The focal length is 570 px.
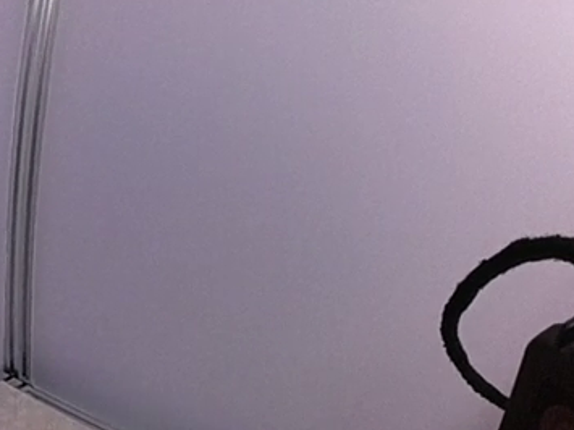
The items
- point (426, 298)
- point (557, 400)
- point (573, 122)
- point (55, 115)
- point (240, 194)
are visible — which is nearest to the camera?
point (557, 400)

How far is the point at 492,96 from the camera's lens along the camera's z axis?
53.6 cm

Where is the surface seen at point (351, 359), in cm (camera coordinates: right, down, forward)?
(7.3, 16.0, 62.1)

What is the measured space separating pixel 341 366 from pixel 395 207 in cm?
18.8

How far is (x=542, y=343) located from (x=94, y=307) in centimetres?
72.2

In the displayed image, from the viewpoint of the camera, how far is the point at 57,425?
2.175 ft

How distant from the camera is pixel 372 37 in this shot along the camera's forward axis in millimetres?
571

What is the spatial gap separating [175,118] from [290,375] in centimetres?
33.1

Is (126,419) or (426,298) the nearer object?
(426,298)

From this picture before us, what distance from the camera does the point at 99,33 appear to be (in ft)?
2.247

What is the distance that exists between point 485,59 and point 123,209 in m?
0.463

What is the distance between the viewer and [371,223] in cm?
59.6

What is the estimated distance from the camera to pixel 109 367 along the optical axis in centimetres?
74.6

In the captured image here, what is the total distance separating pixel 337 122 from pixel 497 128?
166 millimetres

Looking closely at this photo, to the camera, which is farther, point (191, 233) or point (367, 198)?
point (191, 233)

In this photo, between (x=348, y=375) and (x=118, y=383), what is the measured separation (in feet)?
1.083

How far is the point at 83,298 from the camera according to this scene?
0.747 metres

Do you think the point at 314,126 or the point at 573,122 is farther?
the point at 314,126

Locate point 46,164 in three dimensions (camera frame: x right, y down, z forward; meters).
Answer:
(-0.331, -0.075, 0.741)

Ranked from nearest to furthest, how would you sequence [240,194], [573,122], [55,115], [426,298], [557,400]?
[557,400]
[573,122]
[426,298]
[240,194]
[55,115]

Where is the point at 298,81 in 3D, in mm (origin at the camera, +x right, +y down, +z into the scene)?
(13, -143, 604)

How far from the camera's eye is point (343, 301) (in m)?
0.617

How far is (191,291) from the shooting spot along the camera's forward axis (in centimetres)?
68.4
